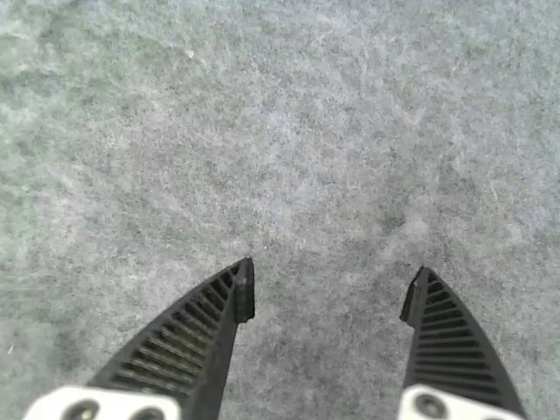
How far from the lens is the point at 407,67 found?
0.634ft

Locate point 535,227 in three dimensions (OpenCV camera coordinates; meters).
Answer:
(0.116, 0.008, 0.186)

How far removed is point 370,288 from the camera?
16.1 centimetres

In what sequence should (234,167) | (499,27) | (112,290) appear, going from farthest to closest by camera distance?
1. (499,27)
2. (234,167)
3. (112,290)

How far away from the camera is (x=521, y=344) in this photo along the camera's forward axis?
170 millimetres

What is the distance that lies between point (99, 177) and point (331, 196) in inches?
3.63

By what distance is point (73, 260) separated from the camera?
14.2 centimetres

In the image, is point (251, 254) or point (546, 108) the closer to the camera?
point (251, 254)

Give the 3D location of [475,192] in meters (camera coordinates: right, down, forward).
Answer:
(0.086, -0.008, 0.183)

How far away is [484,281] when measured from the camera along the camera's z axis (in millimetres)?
173

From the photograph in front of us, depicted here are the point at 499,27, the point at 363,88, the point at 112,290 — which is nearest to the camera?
the point at 112,290

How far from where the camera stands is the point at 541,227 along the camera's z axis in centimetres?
18.7

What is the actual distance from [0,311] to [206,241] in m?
0.072

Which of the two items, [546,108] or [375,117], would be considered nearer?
[375,117]

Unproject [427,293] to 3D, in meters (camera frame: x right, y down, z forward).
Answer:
(0.041, 0.025, 0.117)

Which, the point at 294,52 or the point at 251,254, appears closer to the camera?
the point at 251,254

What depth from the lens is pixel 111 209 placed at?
0.489 ft

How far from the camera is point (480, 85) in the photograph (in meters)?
0.199

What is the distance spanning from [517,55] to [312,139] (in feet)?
0.414

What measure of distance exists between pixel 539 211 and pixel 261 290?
5.46 inches

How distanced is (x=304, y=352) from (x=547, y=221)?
13.3 centimetres

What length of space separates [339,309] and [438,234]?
57mm

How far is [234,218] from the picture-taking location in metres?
0.158
